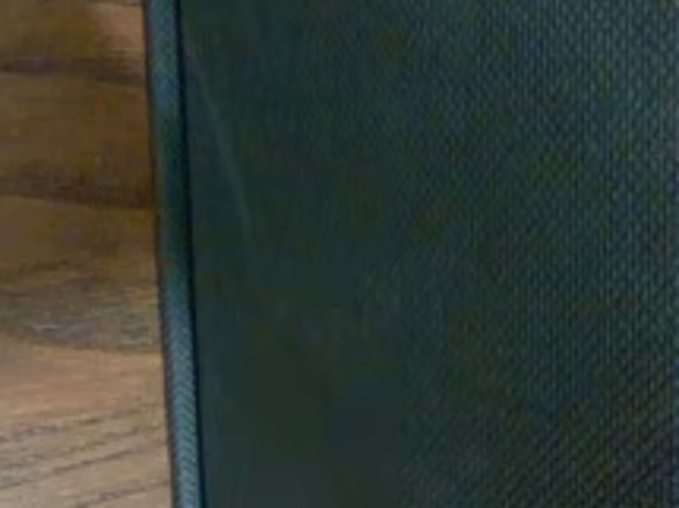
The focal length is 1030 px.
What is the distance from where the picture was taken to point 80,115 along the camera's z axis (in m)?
0.128

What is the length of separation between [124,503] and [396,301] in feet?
0.191

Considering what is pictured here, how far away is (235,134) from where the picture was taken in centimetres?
12.1

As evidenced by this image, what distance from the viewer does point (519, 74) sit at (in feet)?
0.269

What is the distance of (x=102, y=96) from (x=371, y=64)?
45mm

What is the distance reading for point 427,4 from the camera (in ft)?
0.296

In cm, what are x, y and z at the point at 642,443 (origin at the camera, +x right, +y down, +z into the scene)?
(2.3, 1.4, 7.5)

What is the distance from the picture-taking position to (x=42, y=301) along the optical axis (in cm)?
12.7

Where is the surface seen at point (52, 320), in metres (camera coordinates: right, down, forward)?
(-0.035, 0.008, 0.128)

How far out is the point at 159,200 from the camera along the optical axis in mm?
134

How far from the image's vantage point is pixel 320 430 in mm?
108

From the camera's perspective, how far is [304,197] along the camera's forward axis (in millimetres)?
109

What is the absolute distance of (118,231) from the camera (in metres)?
0.132

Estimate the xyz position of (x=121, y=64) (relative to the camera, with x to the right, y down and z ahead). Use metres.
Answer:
(-0.027, -0.023, 0.131)
